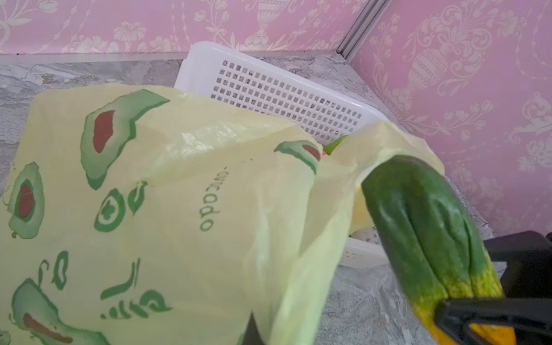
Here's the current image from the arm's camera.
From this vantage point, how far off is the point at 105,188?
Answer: The camera is 14.1 cm from the point at 105,188.
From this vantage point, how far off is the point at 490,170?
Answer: The camera is 76.0 cm from the point at 490,170.
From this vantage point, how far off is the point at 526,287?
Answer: The camera is 22.7 cm from the point at 526,287.
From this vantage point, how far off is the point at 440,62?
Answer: The camera is 77.6 cm from the point at 440,62.
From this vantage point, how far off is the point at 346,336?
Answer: The camera is 43.9 cm from the point at 346,336.
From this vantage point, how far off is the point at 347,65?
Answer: The camera is 86.2 cm from the point at 347,65.
